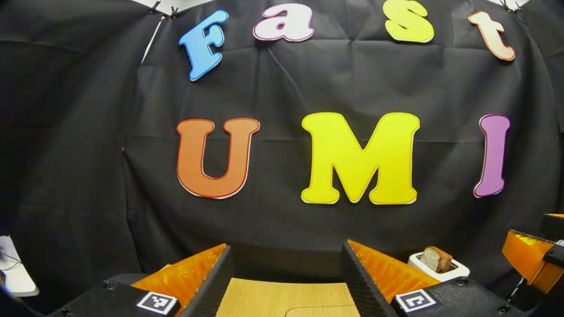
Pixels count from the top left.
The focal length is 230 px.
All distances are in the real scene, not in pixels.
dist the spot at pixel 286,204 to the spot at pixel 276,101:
34.1 cm
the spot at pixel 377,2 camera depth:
52.7 cm
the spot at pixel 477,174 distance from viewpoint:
42.9 cm
